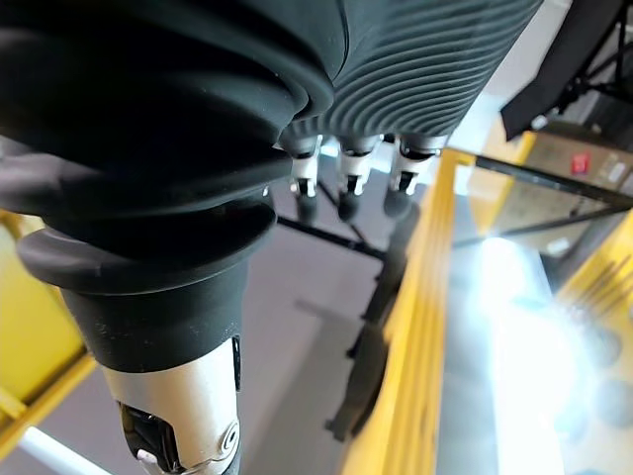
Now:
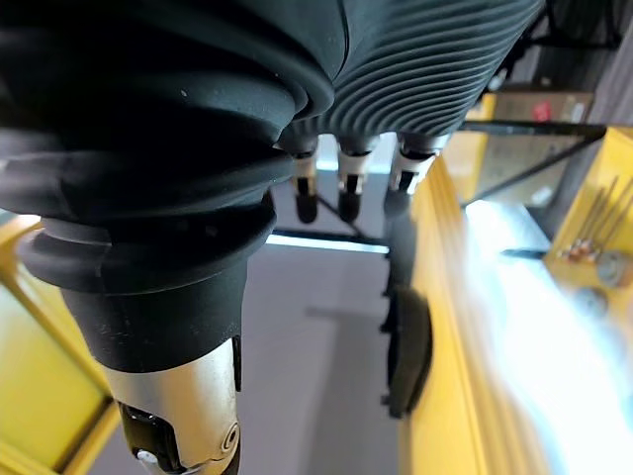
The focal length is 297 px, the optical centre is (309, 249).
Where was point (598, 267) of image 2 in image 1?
[585, 340]
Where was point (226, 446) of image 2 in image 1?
on the gripper
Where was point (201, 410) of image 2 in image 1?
moved
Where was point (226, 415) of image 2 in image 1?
on the gripper
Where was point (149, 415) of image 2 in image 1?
on the gripper
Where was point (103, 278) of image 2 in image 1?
on the gripper
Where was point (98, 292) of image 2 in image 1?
on the gripper
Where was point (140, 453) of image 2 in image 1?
on the gripper
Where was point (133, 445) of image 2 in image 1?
on the gripper
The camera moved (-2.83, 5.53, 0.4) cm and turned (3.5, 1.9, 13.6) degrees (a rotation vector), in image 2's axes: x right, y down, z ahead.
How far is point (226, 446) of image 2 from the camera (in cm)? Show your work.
Match in image 1: it moves with the camera, so can't triangulate
Depth ≈ 9.9 cm
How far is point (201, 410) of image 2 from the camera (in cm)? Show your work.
Match in image 1: it moved, so can't triangulate
Depth ≈ 9.2 cm
